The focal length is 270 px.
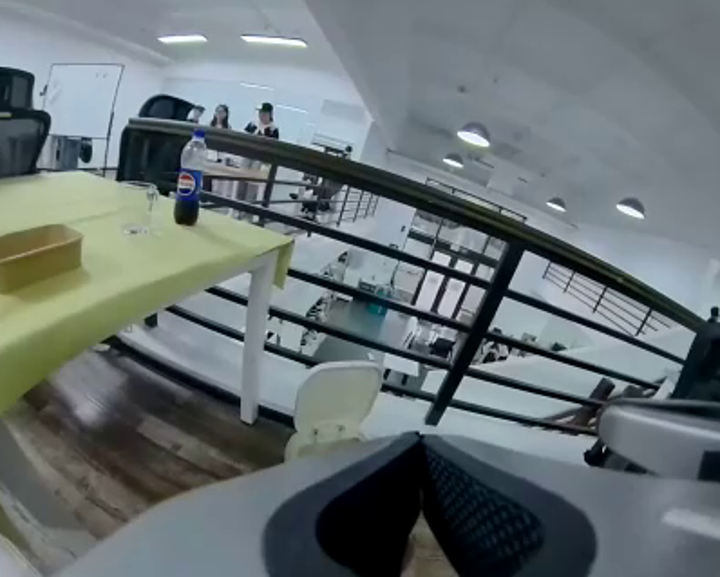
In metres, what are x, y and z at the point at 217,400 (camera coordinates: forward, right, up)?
(1.076, -0.614, -0.464)

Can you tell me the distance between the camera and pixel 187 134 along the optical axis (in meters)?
0.880

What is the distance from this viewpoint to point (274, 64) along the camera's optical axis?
4.407m

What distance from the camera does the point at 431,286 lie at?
7.669m

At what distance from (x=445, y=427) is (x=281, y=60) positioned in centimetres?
623.5

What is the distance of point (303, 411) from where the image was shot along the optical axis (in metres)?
0.563

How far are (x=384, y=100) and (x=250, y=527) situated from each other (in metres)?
4.974

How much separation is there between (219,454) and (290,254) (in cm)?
75.5

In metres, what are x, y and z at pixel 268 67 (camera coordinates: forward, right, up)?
(4.448, -1.891, 4.189)

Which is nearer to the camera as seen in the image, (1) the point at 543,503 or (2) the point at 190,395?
(1) the point at 543,503

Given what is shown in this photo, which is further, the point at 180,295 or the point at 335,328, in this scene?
the point at 335,328

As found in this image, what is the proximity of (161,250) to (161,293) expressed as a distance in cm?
14.0

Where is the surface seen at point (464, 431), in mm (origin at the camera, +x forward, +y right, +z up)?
(1091, 459, -660)

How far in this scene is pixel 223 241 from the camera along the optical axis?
0.629 meters

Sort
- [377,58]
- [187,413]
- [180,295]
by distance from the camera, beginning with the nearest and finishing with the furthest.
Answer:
[180,295] → [187,413] → [377,58]

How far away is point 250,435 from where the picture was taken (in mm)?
969

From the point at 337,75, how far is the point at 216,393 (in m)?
5.443

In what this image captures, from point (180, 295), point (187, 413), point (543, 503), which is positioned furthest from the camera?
point (187, 413)

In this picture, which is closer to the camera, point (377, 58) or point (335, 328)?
point (335, 328)

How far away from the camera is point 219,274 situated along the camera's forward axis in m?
0.546

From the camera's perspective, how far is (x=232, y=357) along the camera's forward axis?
1.229 metres

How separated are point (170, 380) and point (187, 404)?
16.1cm

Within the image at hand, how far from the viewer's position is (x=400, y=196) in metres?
0.814
